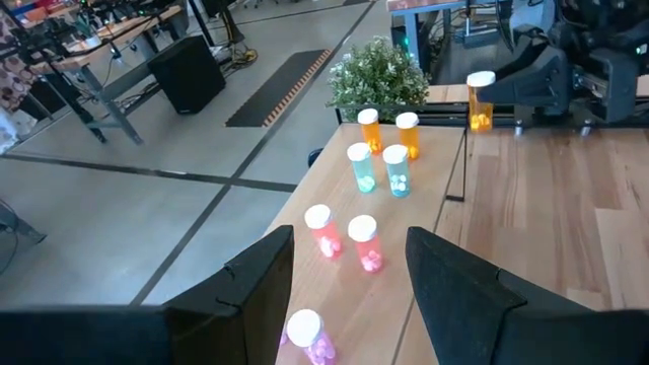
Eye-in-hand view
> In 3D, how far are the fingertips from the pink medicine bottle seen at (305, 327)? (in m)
~0.164 metres.
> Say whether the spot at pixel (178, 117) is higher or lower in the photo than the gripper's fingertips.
Higher.
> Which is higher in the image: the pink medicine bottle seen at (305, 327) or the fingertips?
The fingertips.
